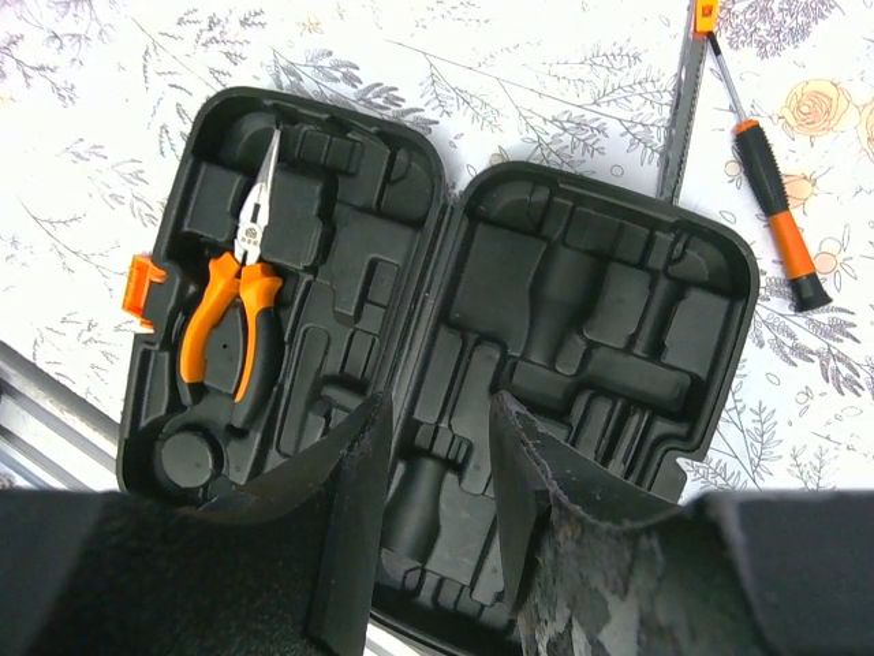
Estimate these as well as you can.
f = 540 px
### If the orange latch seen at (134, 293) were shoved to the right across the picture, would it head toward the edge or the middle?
The middle.

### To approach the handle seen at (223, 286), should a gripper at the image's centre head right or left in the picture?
Left.

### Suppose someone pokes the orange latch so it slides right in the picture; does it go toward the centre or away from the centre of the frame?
Toward the centre.

